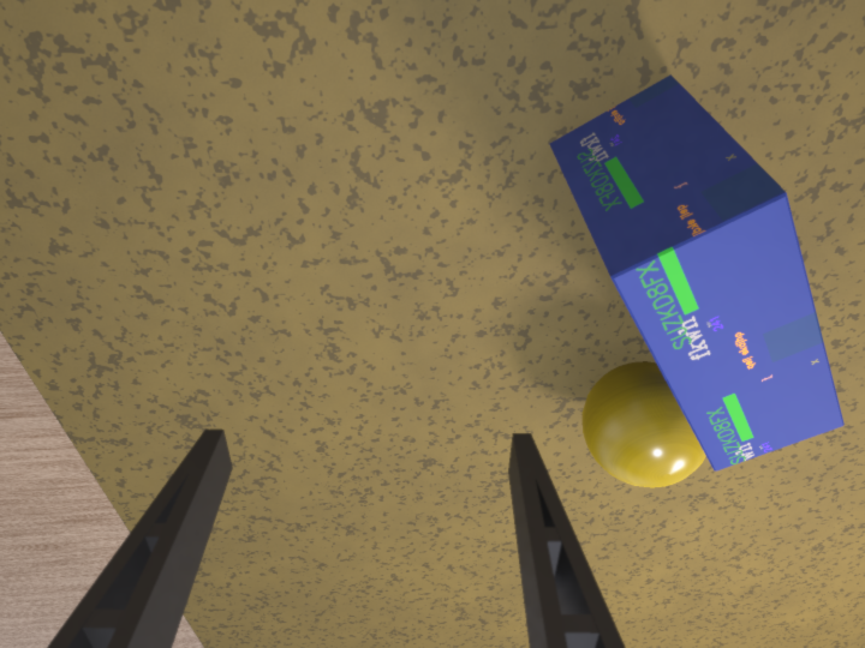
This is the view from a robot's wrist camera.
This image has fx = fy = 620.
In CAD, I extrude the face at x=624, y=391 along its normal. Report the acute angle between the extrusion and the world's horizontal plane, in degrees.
1 deg
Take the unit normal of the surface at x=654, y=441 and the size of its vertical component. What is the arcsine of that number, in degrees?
52 deg
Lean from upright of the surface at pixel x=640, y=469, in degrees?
67 deg
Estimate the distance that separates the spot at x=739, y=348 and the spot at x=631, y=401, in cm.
10.6 centimeters
